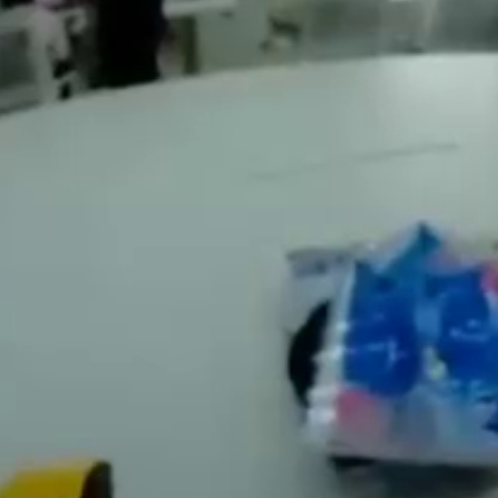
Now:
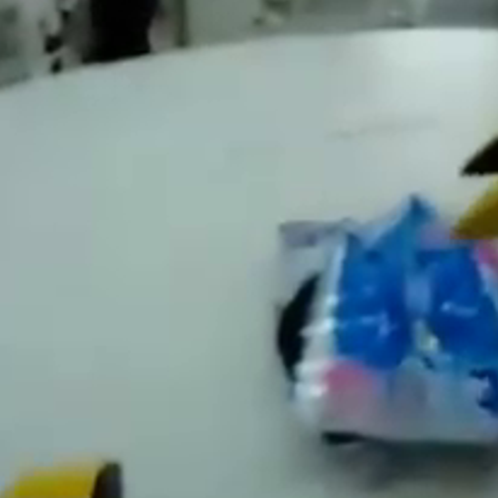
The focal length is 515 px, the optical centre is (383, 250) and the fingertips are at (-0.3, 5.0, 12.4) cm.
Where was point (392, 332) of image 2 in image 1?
[401, 358]
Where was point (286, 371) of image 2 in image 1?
[298, 397]
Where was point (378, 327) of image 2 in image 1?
[387, 353]
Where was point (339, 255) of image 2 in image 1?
[349, 282]
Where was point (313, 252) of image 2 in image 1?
[323, 280]
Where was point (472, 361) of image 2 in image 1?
[480, 386]
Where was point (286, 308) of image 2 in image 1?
[296, 335]
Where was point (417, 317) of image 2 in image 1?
[425, 344]
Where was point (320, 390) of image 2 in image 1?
[330, 415]
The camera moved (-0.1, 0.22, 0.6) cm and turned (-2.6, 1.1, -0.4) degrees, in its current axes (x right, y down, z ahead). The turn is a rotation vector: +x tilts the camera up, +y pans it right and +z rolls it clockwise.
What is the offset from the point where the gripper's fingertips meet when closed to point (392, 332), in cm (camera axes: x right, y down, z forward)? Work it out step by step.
Same point in image 1: (401, 358)
Lens distortion: small
Corrected for the turn = (401, 358) rotated by (2.6, -1.1, 0.4) degrees = (390, 334)
Disparity in x = 390 - 392 = -2 px, too small to triangulate
Estimated depth ≈ 24.0 cm
Right of the camera = (x - centre x) · depth / focal length = (392 - 383) · 24.0 / 515 = 0.4 cm
Down from the camera = (y - centre y) · depth / focal length = (332 - 250) · 24.0 / 515 = 3.8 cm
From the fingertips = (right, down, depth) - fingertips = (0.4, 3.8, 24.0) - (-0.3, 5.0, 12.4) = (0.7, -1.2, 11.6) cm
Would the fingertips close on that exact spot? no
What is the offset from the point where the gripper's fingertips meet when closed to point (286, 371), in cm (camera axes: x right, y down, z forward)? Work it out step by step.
Same point in image 1: (298, 397)
Lens distortion: small
Corrected for the turn = (298, 397) rotated by (2.6, -1.1, 0.4) degrees = (288, 372)
Disparity in x = 288 - 286 = 2 px, too small to triangulate
Estimated depth ≈ 28.5 cm
Right of the camera ≈ -5.6 cm
Down from the camera ≈ 6.9 cm
From the fingertips = (right, down, depth) - fingertips = (-5.6, 6.9, 28.5) - (-0.3, 5.0, 12.4) = (-5.3, 1.9, 16.1) cm
Would the fingertips close on that exact spot? no
